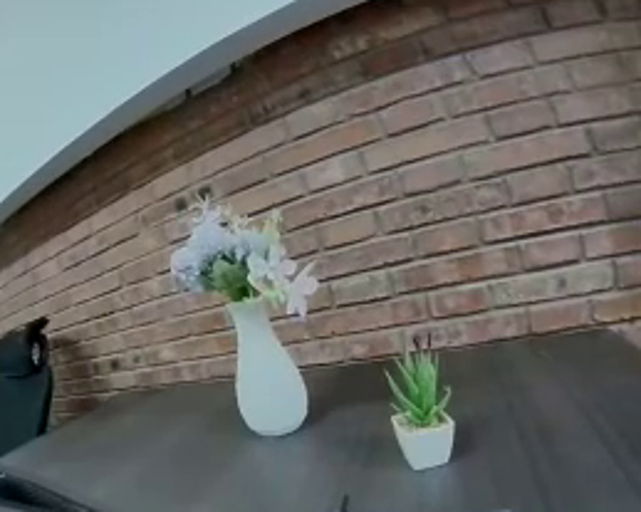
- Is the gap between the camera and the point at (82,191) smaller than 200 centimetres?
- Yes
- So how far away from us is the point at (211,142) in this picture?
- 86.0 centimetres
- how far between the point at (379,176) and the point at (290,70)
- 29.5 centimetres
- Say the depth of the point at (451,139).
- 74.6 centimetres
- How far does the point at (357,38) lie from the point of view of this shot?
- 77.3 centimetres
